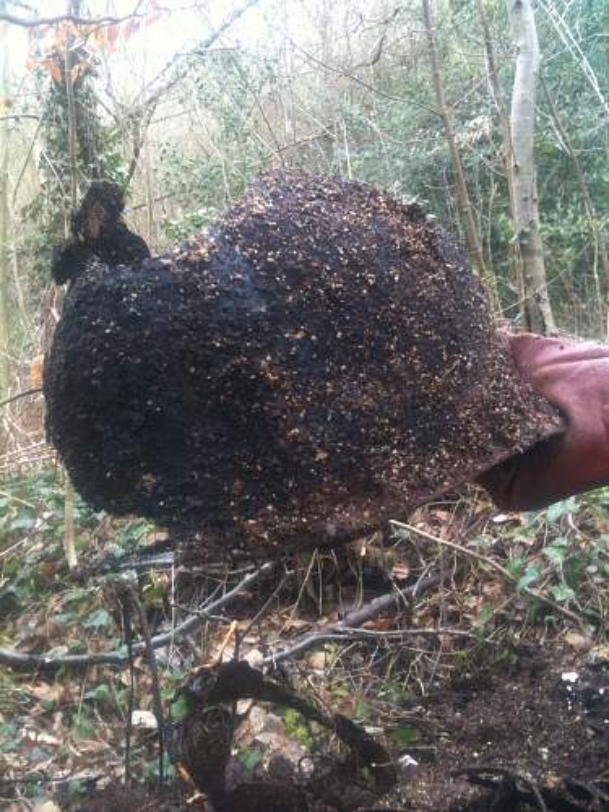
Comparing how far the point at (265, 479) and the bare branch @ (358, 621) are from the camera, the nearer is the point at (265, 479).
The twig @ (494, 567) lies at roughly 160 centimeters from the camera.
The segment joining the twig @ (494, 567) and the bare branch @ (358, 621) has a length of 20 centimeters.
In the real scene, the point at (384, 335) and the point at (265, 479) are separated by 15 centimeters, point to point.
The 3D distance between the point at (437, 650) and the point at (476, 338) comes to 67 centimeters.
